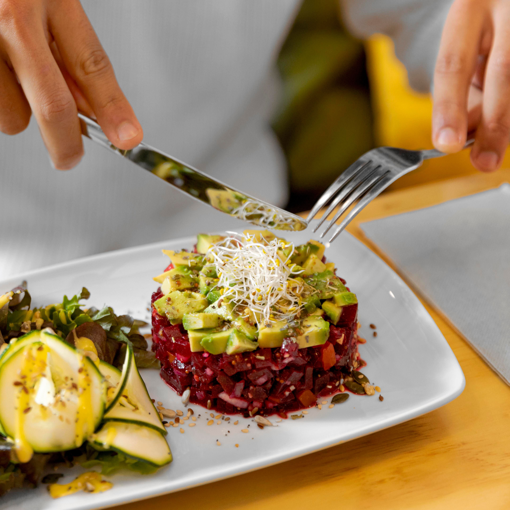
Seen from the camera, the fork handle lies at a depth of 39 centimeters.
Seen from the camera, the fork lies at a depth of 37 centimeters.
Seen from the camera, the knife lies at a depth of 35 centimeters.
